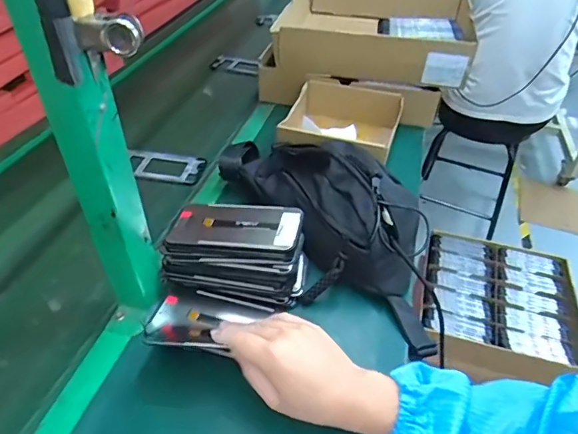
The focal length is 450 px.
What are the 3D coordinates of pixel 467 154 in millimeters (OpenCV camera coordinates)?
(763, -270, 1914)

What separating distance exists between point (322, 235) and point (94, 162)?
283 millimetres

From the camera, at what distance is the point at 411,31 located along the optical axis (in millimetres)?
836

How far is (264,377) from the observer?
1.332 feet

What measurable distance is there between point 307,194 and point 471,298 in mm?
722

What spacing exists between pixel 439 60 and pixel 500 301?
650mm

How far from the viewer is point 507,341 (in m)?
1.031

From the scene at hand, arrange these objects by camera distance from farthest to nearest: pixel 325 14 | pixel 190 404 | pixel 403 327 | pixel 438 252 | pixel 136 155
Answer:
1. pixel 438 252
2. pixel 325 14
3. pixel 136 155
4. pixel 403 327
5. pixel 190 404

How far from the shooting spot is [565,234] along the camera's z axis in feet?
5.791

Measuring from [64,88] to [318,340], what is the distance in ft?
0.999

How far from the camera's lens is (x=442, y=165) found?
2001 mm

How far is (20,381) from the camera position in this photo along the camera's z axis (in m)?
0.485

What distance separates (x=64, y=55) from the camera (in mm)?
330

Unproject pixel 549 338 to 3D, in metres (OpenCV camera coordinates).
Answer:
(0.607, 0.283, 1.039)

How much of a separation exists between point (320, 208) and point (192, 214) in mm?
164

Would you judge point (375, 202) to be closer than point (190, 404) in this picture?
No

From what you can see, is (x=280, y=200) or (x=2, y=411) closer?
(x=2, y=411)

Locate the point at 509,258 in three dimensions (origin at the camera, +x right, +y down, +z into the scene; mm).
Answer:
(603, 114, 1223)

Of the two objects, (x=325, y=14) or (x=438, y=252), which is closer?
(x=325, y=14)

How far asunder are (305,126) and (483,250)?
2.523 ft

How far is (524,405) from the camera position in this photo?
1.328 ft

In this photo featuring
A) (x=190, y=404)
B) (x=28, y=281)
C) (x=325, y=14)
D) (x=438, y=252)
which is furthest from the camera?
(x=438, y=252)

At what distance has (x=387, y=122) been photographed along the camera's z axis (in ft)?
2.717
